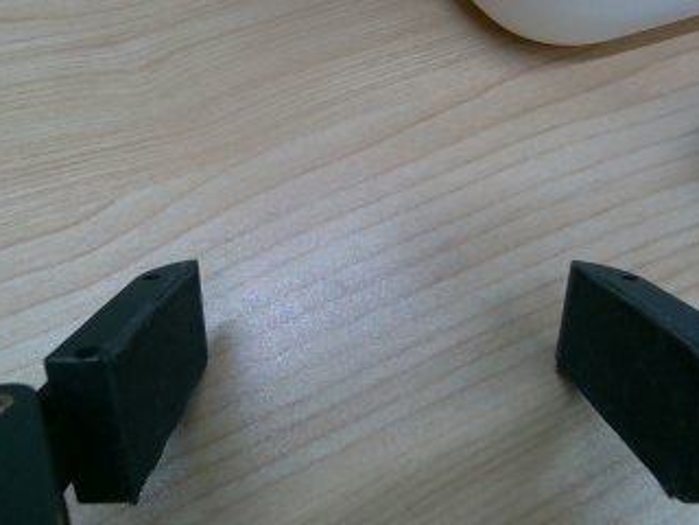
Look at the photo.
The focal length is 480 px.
Q: From the camera, how far is the point at (337, 458)? Report lengths in m. Round it.
A: About 0.09 m.
Q: distance camera the point at (420, 119)
Report lengths in m. Round it.
A: About 0.14 m.
Q: How much distance separates the camera from the point at (14, 333)? Report lengths in m. Round it.
A: About 0.10 m.
